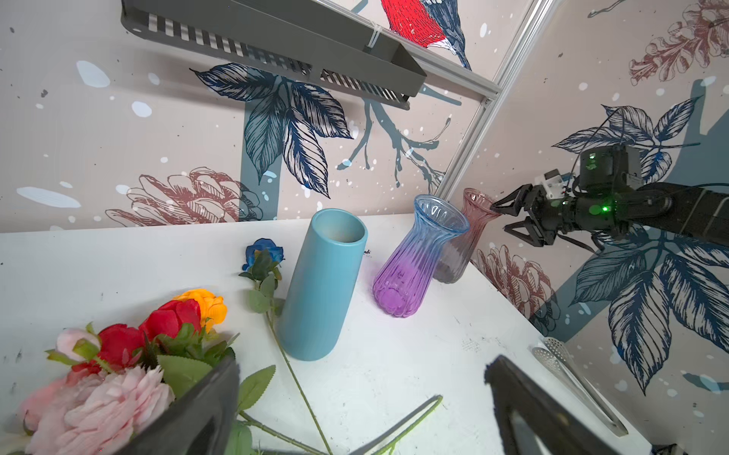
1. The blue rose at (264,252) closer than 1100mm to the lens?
Yes.
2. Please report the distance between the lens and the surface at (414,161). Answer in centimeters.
About 78.5cm.
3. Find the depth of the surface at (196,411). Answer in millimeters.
About 71mm.
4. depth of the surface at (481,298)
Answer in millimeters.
About 659mm.
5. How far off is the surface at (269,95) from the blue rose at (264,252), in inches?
About 11.0in.
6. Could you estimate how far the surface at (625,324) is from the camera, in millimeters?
About 550mm.
